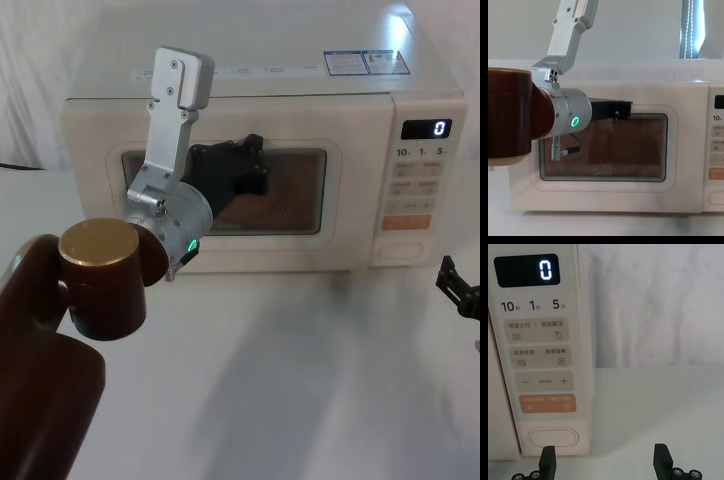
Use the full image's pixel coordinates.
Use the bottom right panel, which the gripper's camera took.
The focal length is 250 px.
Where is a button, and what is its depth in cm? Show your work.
Position in the image: (554, 437)
Edge pixels: (528, 437), (578, 437)
Apparent size = 578 - 528 = 50 px
True size ~ 5.6 cm
Distance = focal length * true size / apparent size = 250 * 5.6 / 50 = 28.0 cm
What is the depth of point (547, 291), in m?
0.208
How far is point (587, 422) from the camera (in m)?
0.273
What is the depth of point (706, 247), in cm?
49.7
